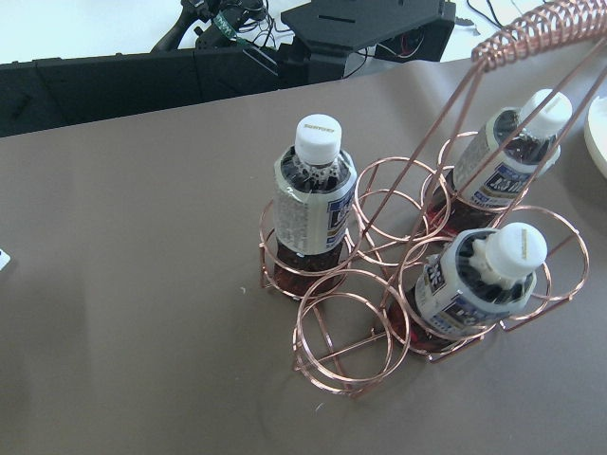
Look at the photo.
Along the viewing direction, how far away is the surface at x=90, y=72? Give it in centimeters. Roughly is fine. Digits only.

56

Along the viewing direction, how far away is the surface at x=332, y=399? Give it in centimeters. Roughly is fine. Digits only.

42

whether the surface at x=74, y=118 is farther from the viewer than the surface at x=110, y=398
Answer yes or no.

Yes.

What is the distance between the camera and the surface at x=307, y=97? Give it in centimeters. Roughly is fine. Digits only.

56

What's the depth to the surface at x=378, y=124? Give it in centimeters. Roughly is fine. Digits only.

55

